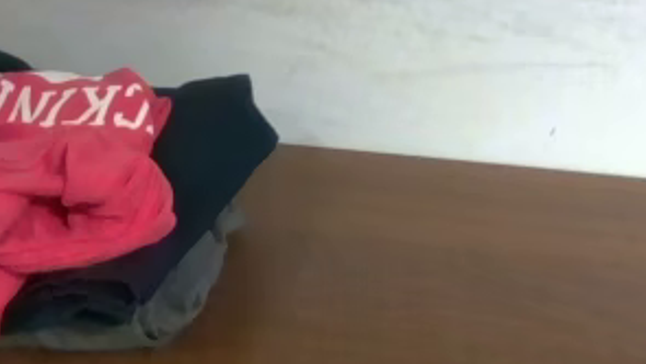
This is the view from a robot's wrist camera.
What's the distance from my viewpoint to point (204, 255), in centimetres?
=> 39.6 cm.
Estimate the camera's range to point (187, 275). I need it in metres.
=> 0.379 m.
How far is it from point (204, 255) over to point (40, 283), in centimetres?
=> 10.0 cm.
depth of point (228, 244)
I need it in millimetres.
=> 472 mm.
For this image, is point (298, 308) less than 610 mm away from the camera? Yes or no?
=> Yes.
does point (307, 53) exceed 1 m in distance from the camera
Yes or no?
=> No.
